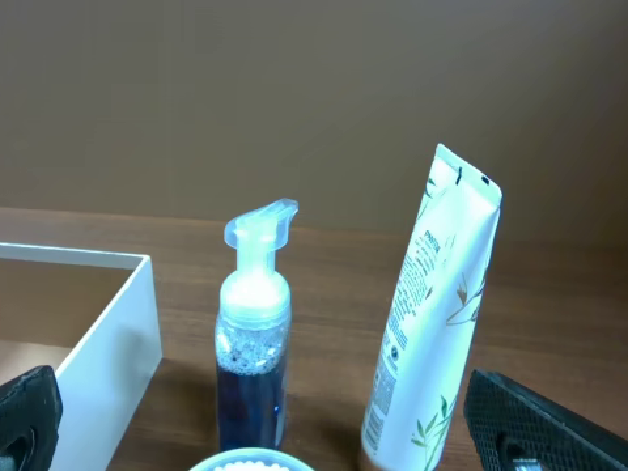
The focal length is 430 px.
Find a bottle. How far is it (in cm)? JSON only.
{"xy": [254, 314], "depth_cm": 24.1}
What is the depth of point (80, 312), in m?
0.36
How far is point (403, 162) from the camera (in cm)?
58.4
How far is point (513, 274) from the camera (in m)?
0.53
